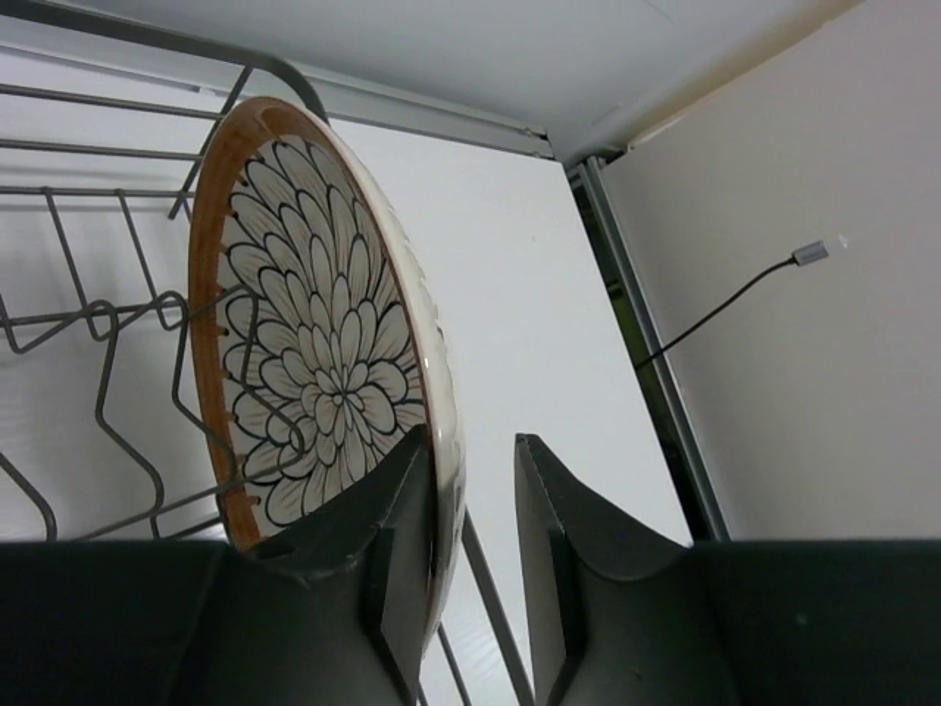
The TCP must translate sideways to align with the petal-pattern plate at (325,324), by 0.050 metres left.
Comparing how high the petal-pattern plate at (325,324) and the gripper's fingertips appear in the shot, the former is higher.
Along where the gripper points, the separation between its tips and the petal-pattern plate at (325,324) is 0.058 metres.
